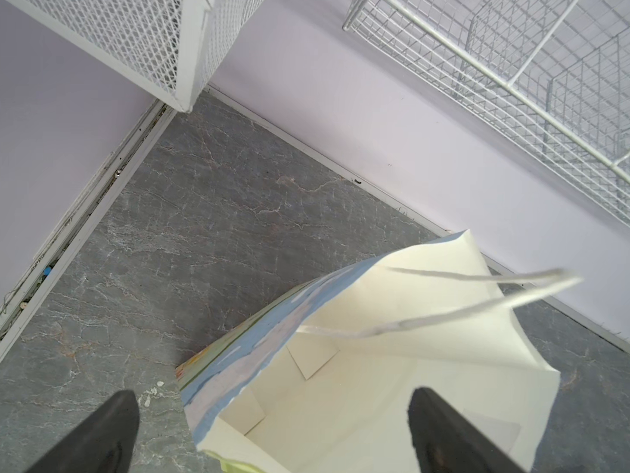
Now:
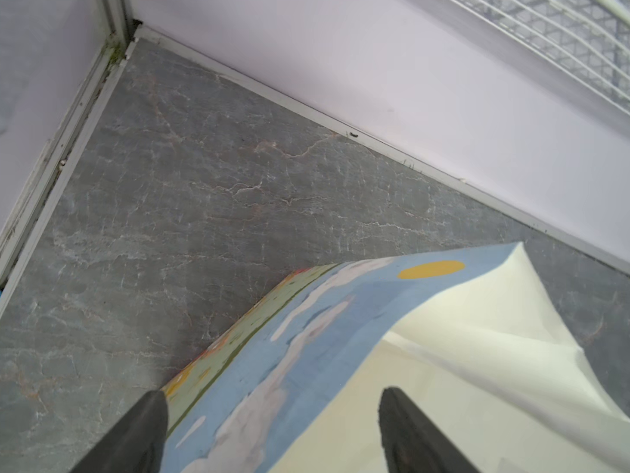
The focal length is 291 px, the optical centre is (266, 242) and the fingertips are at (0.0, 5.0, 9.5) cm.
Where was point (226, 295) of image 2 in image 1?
[242, 295]
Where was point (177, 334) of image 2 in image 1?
[197, 322]
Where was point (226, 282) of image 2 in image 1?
[243, 284]
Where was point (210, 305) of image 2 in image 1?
[228, 302]
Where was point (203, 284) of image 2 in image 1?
[223, 283]
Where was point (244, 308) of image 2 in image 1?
[256, 309]
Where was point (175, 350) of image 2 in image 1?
[194, 335]
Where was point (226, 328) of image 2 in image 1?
[239, 323]
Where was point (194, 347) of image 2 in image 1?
[210, 335]
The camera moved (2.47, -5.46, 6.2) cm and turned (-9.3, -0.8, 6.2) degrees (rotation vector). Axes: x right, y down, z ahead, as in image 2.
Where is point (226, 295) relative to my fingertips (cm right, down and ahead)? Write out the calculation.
Same point in image 1: (242, 295)
Lens distortion: small
Without the rotation = (242, 295) rotated by (9.3, 0.8, -6.2) degrees = (250, 249)
Shift in y = 249 − 295 = -46 px
Pixels from centre = 249 − 242 = 7 px
Depth = (focal length × move down − pixels from centre × move ahead) ÷ shift = (291 × (-5.46) − 7 × 6.2) ÷ (-46) = (-1588.86 − 43.4) ÷ (-46) = -1632.26 ÷ (-46) = 35.5 cm
Right of the camera ≈ -4.9 cm
Down from the camera ≈ 6.0 cm
From the fingertips = (right, down, depth) − fingertips = (-4.9, 6.0, 35.5) − (0.0, 5.0, 9.5) = (-4.9, 1.0, 26.0) cm
Between the fingers? no
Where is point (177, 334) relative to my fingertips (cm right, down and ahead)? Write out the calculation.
Same point in image 1: (197, 322)
Lens distortion: small
Without the rotation = (197, 322) rotated by (9.3, 0.8, -6.2) degrees = (210, 279)
Shift in y = 279 − 334 = -55 px
Pixels from centre = 279 − 242 = 37 px
Depth = (focal length × move down − pixels from centre × move ahead) ÷ shift = (291 × (-5.46) − 37 × 6.2) ÷ (-55) = (-1588.86 − 229.4) ÷ (-55) = -1818.26 ÷ (-55) = 33.1 cm
Right of the camera ≈ -10.2 cm
Down from the camera ≈ 9.8 cm
From the fingertips = (right, down, depth) − fingertips = (-10.2, 9.8, 33.1) − (0.0, 5.0, 9.5) = (-10.2, 4.8, 23.6) cm
Between the fingers? no
